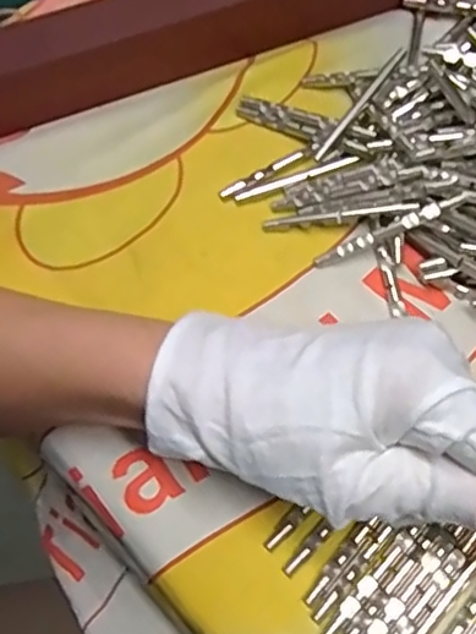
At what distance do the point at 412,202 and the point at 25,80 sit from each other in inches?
6.94

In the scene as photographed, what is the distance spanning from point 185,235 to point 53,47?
0.097 metres

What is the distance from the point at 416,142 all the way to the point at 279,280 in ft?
0.280

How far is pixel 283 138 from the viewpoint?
1.041 feet

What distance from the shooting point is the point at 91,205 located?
313 mm

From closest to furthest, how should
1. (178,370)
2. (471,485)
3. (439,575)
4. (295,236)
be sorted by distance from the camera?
(471,485)
(178,370)
(439,575)
(295,236)

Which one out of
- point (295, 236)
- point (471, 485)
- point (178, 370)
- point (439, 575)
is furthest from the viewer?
point (295, 236)

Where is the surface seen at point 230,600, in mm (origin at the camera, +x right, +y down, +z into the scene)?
(-2, 103, 258)

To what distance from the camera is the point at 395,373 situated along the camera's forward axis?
0.198m

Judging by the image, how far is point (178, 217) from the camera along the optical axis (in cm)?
31.2

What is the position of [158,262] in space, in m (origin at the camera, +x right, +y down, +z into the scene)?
(-0.034, -0.024, 0.306)

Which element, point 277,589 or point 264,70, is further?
point 264,70

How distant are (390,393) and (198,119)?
18.3 centimetres

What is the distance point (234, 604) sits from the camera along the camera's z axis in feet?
0.846

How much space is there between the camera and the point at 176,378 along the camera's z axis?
225 millimetres

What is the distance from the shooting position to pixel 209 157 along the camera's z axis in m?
0.321

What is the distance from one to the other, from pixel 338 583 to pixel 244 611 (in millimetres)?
36

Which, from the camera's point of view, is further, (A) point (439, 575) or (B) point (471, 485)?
(A) point (439, 575)

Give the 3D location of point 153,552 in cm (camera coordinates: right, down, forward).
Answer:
(-3.0, 8.8, 26.8)

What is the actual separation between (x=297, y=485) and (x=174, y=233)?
14.1 centimetres

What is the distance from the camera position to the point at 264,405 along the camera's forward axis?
0.699ft

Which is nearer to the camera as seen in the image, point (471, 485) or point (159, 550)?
point (471, 485)

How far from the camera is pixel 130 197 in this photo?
31.5 centimetres
